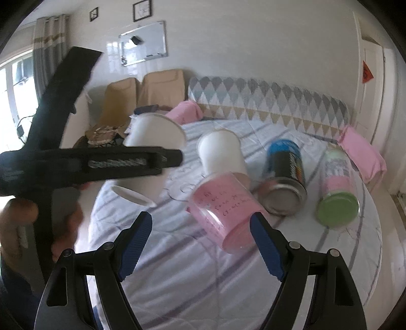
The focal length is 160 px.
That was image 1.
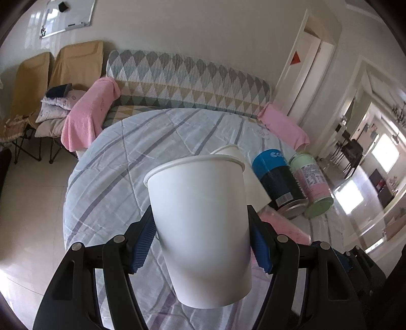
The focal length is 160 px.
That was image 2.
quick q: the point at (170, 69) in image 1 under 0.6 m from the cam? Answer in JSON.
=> {"result": false}
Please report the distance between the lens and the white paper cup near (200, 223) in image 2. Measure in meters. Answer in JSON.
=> {"result_m": 0.075}
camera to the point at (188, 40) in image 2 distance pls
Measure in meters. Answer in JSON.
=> {"result_m": 1.010}
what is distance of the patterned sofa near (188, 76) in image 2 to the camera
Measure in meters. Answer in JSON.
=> {"result_m": 1.104}
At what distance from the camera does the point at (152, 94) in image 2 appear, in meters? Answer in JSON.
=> {"result_m": 1.082}
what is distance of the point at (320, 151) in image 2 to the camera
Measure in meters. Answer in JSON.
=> {"result_m": 2.156}
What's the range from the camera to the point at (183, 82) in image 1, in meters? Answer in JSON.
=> {"result_m": 1.268}
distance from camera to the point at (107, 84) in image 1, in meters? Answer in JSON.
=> {"result_m": 1.502}
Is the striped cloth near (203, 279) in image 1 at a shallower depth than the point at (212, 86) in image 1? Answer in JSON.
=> {"result": true}
